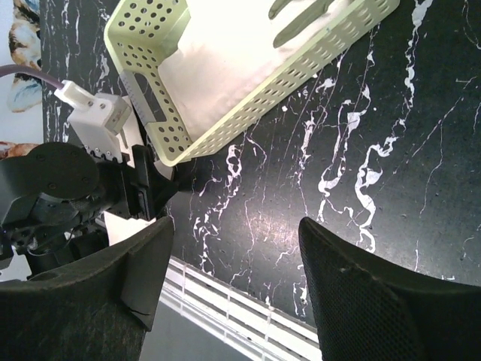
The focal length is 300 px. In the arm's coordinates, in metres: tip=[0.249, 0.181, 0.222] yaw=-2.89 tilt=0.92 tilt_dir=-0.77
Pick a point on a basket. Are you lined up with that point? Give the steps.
Basket: pixel (144, 29)
Where the gripper would land if it went straight down: (346, 184)
Gap right in the picture ≈ -0.265 m
Gap up in the picture ≈ 0.199 m
Picture right, in the arm's axes = (cos(yaw), sin(yaw)) = (cos(-2.89), sin(-2.89)) = (-0.969, -0.249)
Picture up, in the arm's axes = (-sin(yaw), cos(yaw)) = (0.249, -0.969)
Move = gap right × picture right + gap up × picture up = -0.265 × (-0.969, -0.249) + 0.199 × (0.249, -0.969) = (0.306, -0.127) m
Target = tip + move = (0.249, 0.181) + (0.306, -0.127) = (0.555, 0.054) m
Distance to move = √(0.306² + (-0.127)²) = 0.331 m
Lined up (within 0.02 m)? 0.331 ≥ 0.02, so no
